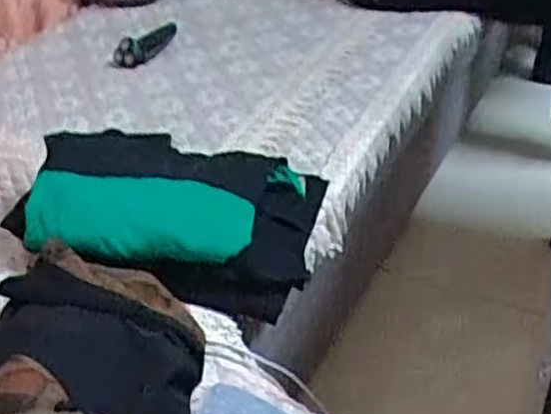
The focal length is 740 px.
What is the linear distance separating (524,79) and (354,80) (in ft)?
3.293

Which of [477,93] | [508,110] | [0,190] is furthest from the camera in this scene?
[508,110]

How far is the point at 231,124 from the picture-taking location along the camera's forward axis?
1190 millimetres

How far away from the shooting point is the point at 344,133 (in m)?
1.119

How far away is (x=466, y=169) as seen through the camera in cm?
172.6

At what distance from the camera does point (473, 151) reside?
73.34 inches

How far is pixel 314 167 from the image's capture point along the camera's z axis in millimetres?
1031

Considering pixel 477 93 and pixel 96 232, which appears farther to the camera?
pixel 477 93

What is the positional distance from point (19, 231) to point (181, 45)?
24.26 inches

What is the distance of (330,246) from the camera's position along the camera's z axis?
3.205 ft

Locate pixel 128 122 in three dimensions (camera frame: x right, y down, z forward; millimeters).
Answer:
(-239, -137, 1195)

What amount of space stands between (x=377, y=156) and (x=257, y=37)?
40.5 centimetres

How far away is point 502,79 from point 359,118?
937 millimetres

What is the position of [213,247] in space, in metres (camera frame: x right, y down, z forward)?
(-0.067, 0.043, 0.794)

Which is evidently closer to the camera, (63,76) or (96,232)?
(96,232)

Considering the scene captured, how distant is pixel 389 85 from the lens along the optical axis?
127.9cm

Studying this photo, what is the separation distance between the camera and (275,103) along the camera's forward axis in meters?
1.190

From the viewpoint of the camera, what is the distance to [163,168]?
94.8 cm

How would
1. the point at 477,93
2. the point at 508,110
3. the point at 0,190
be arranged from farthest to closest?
the point at 508,110 → the point at 477,93 → the point at 0,190

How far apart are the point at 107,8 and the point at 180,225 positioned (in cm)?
91.1

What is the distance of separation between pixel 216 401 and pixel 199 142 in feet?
1.611

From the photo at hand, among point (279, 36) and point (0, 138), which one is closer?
point (0, 138)

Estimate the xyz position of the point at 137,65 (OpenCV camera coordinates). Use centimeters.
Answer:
(-24.4, -25.0, 130.1)
